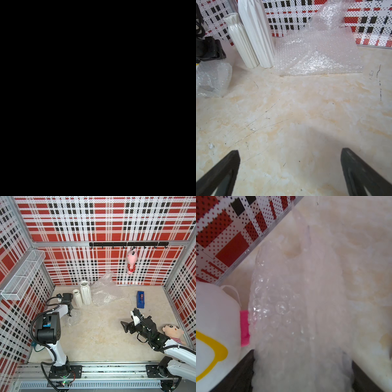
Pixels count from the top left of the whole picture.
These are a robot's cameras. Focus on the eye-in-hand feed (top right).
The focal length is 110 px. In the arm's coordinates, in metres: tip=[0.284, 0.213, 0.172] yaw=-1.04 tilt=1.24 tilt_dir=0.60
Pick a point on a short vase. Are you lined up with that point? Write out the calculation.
Short vase: at (240, 38)
Where the gripper would land, going straight down: (305, 186)
Gap right in the image: about -0.185 m
Gap up in the image: about 0.375 m
Image right, in the arm's axes = (cos(yaw), sin(yaw)) = (cos(-1.04), sin(-1.04)) = (0.506, -0.862)
Image up, in the arm's axes = (-sin(yaw), cos(yaw)) = (0.862, 0.506)
Move = gap right * image right + gap up * image up = -0.185 * (0.506, -0.862) + 0.375 * (0.862, 0.506) = (0.230, 0.349) m
Target = tip + move = (0.284, 0.213) + (0.230, 0.349) = (0.514, 0.562) m
Distance to move = sqrt(0.230^2 + 0.349^2) = 0.418 m
Lined up (within 0.02 m)? 0.418 >= 0.02, so no
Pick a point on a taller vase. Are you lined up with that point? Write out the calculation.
Taller vase: at (260, 33)
Where the gripper would land, going straight down: (305, 186)
Gap right in the image: about -0.103 m
Gap up in the image: about 0.361 m
Image right, in the arm's axes = (cos(yaw), sin(yaw)) = (cos(-1.04), sin(-1.04)) = (0.506, -0.862)
Image up, in the arm's axes = (-sin(yaw), cos(yaw)) = (0.862, 0.506)
Move = gap right * image right + gap up * image up = -0.103 * (0.506, -0.862) + 0.361 * (0.862, 0.506) = (0.259, 0.271) m
Target = tip + move = (0.284, 0.213) + (0.259, 0.271) = (0.543, 0.484) m
Distance to move = sqrt(0.259^2 + 0.271^2) = 0.375 m
Lined up (within 0.02 m)? 0.375 >= 0.02, so no
